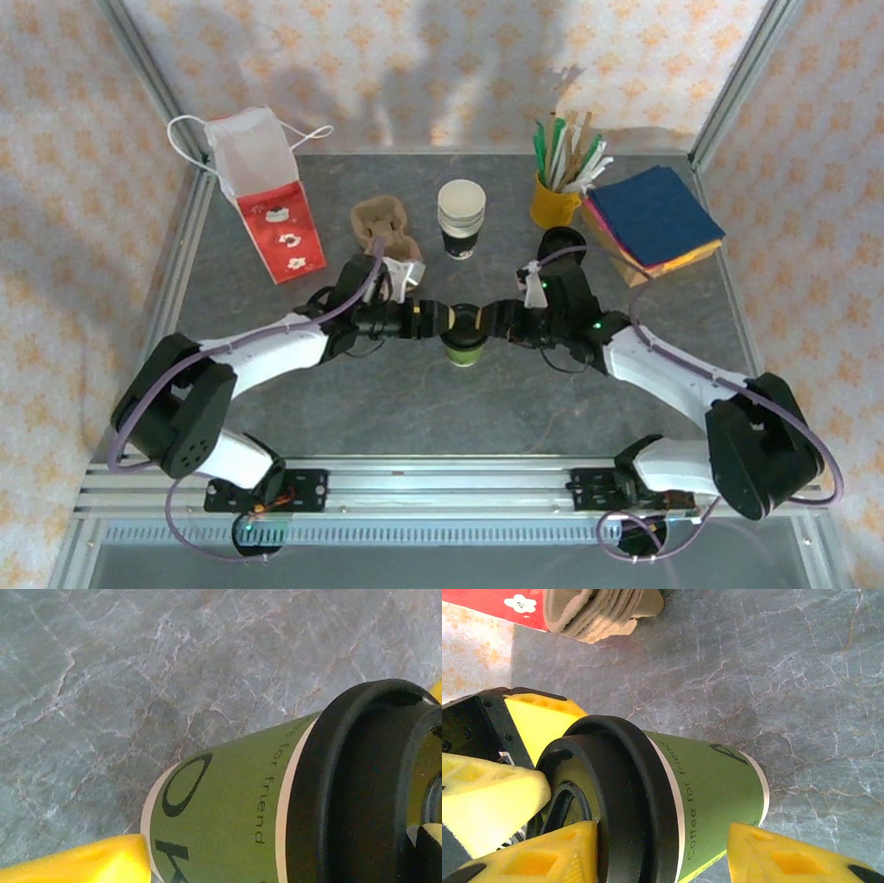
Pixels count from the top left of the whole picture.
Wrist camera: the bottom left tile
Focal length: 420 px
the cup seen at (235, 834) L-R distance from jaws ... Left by 0.011 m.
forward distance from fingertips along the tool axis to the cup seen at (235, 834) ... 0.013 m.
